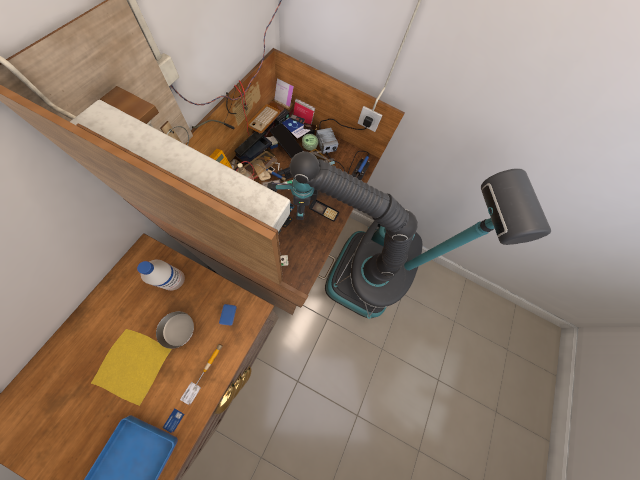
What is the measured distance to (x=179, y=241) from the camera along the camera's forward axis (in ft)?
3.09

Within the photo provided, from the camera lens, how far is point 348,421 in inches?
55.68

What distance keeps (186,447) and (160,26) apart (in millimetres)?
1032

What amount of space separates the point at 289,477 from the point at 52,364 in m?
1.26

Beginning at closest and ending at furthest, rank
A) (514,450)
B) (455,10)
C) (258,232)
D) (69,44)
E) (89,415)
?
(258,232) < (69,44) < (89,415) < (455,10) < (514,450)

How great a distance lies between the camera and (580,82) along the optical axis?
677 millimetres

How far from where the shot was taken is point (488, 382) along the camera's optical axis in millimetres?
1586

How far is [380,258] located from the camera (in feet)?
3.83

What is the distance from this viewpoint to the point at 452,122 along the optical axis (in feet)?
3.06

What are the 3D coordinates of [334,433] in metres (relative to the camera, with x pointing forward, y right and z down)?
(1.386, 0.083, 1.109)

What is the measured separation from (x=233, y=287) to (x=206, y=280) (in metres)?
0.09

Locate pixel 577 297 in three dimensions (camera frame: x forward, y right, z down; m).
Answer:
(1.437, 1.531, 0.342)

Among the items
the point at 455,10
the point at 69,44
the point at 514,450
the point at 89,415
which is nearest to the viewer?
the point at 69,44

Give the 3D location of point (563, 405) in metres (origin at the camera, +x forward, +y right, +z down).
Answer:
(1.536, 1.547, 1.051)

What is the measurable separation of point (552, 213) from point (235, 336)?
137.4 cm

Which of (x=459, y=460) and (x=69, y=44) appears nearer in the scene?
(x=69, y=44)

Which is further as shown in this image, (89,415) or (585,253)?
(585,253)

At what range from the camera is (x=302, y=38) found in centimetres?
93.1

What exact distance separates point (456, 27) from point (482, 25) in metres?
0.07

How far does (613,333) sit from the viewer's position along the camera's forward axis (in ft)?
4.90

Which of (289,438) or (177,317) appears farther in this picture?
(289,438)

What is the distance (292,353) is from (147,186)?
4.484 feet

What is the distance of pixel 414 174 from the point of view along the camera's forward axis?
1235 mm
